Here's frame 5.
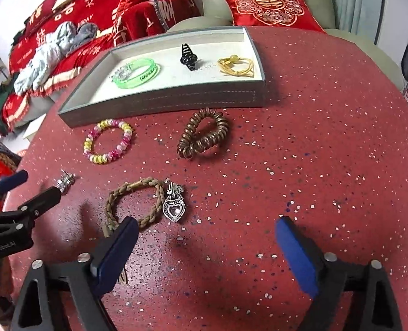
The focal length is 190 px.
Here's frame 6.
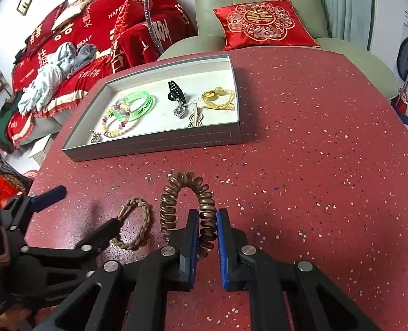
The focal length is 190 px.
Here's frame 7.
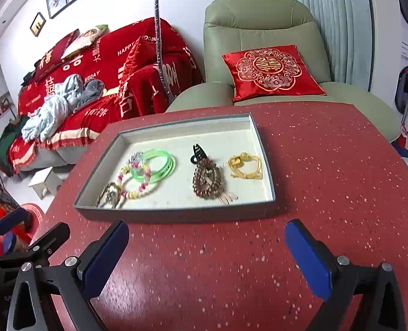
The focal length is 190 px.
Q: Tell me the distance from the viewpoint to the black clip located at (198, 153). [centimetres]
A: 28.5
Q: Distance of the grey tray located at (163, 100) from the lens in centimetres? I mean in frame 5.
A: 19.4
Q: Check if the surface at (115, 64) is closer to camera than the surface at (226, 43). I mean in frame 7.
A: no
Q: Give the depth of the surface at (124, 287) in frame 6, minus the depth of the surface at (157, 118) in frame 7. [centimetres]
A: -42.2
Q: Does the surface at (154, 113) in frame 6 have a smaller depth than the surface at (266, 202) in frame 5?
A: no
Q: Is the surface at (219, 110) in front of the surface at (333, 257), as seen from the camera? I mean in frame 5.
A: no
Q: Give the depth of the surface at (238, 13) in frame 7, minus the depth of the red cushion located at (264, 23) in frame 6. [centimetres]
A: 23.2
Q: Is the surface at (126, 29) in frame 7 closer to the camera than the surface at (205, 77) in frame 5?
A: no
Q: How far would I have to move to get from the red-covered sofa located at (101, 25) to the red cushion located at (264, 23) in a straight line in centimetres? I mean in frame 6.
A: 127.3
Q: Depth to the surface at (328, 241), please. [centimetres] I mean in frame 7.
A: 16.9
